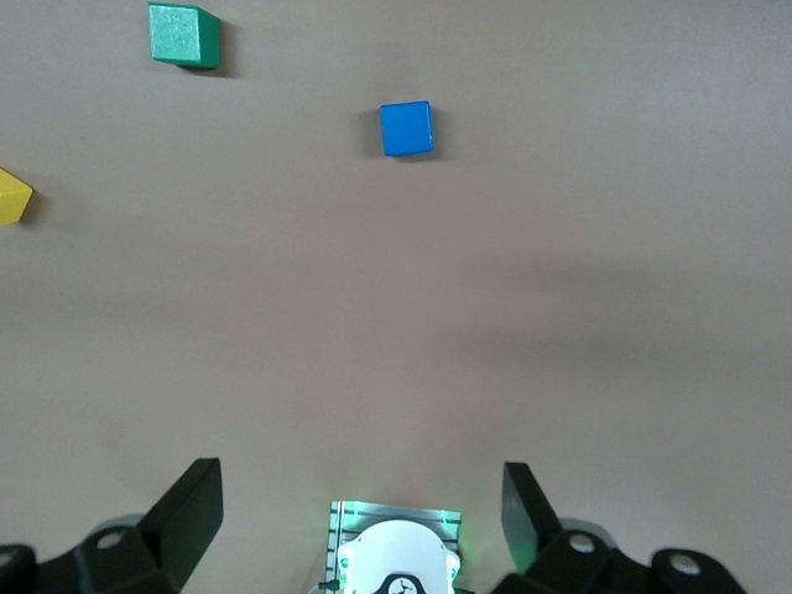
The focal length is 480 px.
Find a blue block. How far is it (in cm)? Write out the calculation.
Pixel: (405, 128)
Edge pixels: (404, 103), (410, 155)
Span in pixels = √((410 - 404)² + (155 - 103)²) = 52 px
Real span ≈ 5.0 cm
Distance from the camera = focal length · real span / span in pixels = 480 · 5.0 / 52 = 46.2 cm
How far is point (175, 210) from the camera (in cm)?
56.6
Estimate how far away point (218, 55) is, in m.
0.50
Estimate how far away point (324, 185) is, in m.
0.55
